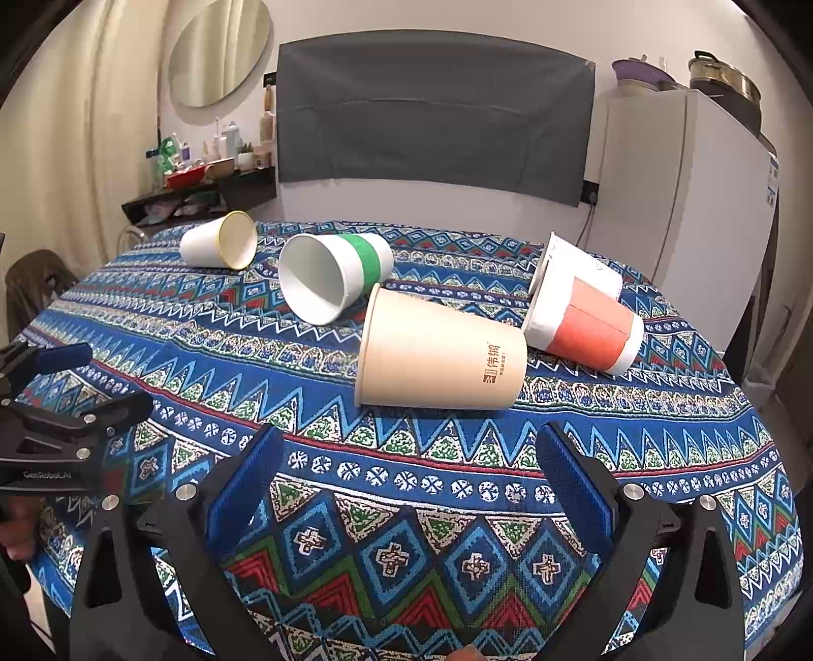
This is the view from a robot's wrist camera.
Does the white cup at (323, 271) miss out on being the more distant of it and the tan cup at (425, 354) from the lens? no
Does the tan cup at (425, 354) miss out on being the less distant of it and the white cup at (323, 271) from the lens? no
